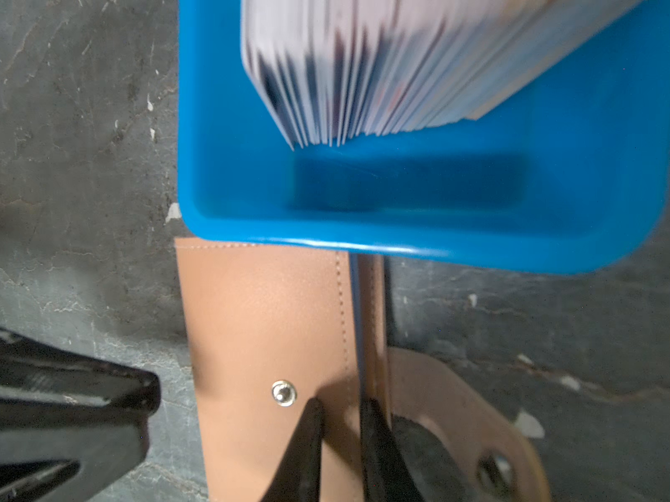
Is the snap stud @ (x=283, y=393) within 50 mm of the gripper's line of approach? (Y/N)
Y.
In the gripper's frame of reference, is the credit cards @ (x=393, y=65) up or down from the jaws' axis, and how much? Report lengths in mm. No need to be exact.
Up by 93 mm.
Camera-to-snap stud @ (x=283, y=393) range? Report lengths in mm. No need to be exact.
99 mm.
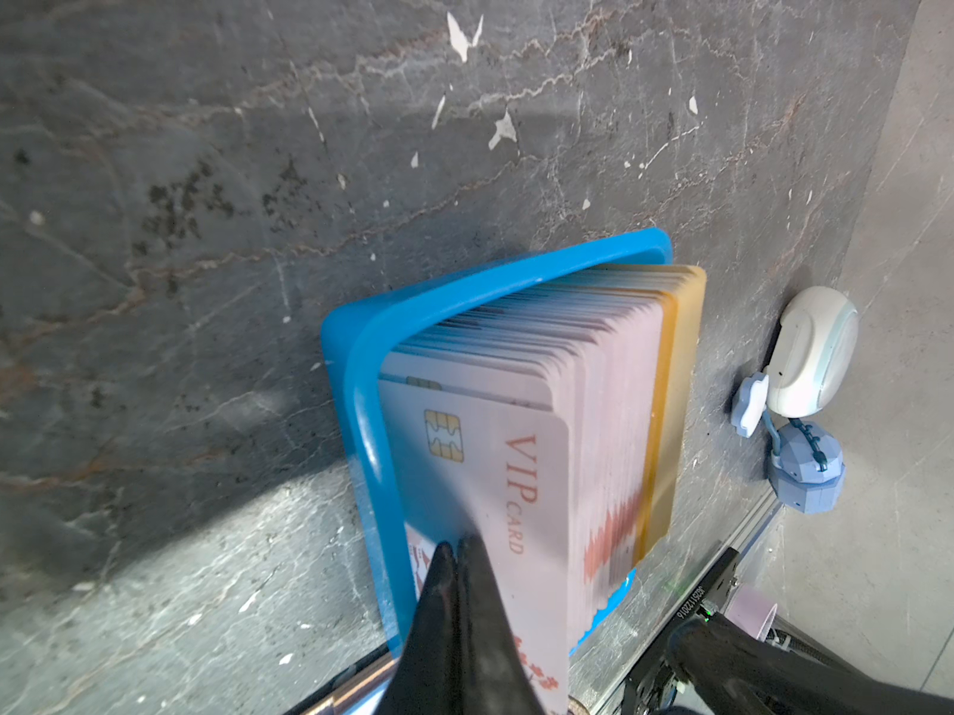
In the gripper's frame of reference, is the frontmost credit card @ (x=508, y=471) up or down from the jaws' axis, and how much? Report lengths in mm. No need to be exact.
Up by 33 mm.
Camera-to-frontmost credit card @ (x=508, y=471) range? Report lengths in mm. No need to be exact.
77 mm.
